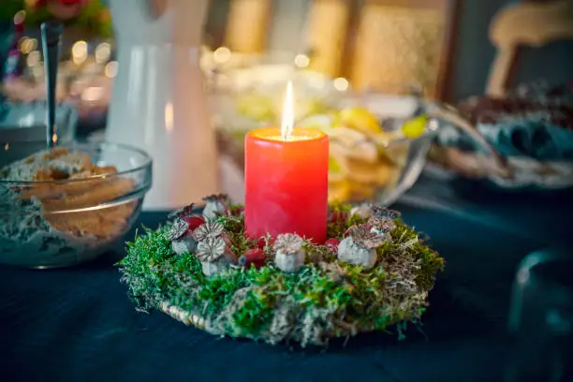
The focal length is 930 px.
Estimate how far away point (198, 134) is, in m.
1.130
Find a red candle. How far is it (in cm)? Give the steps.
Location: (286, 183)
Endpoints: (284, 129), (288, 232)
Size in the image = √((288 − 284)² + (232 − 129)²) = 103 px
Real size ≈ 8.9 cm
Depth = focal length × real size ÷ size in the image = 930 × 8.9 ÷ 103 = 80.4 cm
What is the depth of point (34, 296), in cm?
82.3
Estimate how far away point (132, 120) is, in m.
1.110
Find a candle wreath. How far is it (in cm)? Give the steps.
Location: (284, 273)
Endpoints: (121, 271), (433, 279)
Size in the image = √((433 − 121)² + (279 − 271)²) = 312 px
Real size ≈ 25.3 cm
Depth = focal length × real size ÷ size in the image = 930 × 25.3 ÷ 312 = 75.4 cm
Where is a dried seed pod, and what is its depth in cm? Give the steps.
Location: (365, 236)
Endpoints: (348, 229), (382, 242)
Size in the image = √((382 − 348)² + (242 − 229)²) = 36 px
Real size ≈ 3.0 cm
Depth = focal length × real size ÷ size in the image = 930 × 3.0 ÷ 36 = 77.5 cm
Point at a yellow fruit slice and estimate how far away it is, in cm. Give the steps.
Location: (359, 120)
Endpoints: (340, 112), (380, 128)
Size in the image = √((380 − 340)² + (128 − 112)²) = 43 px
Real size ≈ 5.3 cm
Depth = focal length × real size ÷ size in the image = 930 × 5.3 ÷ 43 = 114.6 cm
